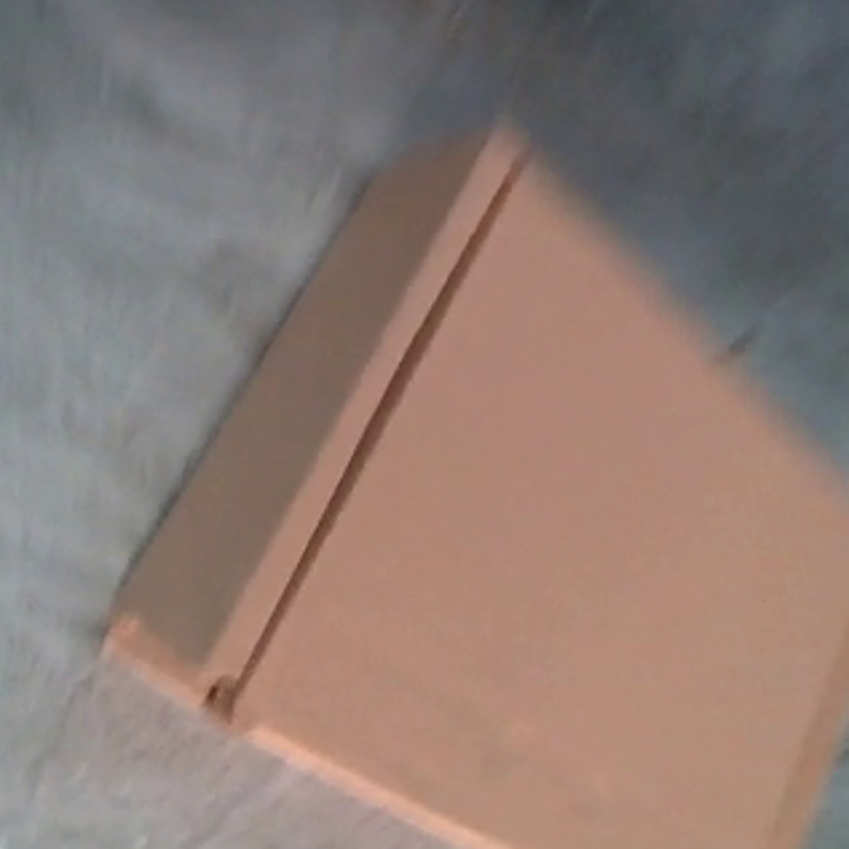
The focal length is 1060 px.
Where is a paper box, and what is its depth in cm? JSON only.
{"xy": [496, 555], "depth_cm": 17.7}
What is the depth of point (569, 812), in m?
0.188
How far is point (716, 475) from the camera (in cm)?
21.2
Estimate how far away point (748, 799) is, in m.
0.219
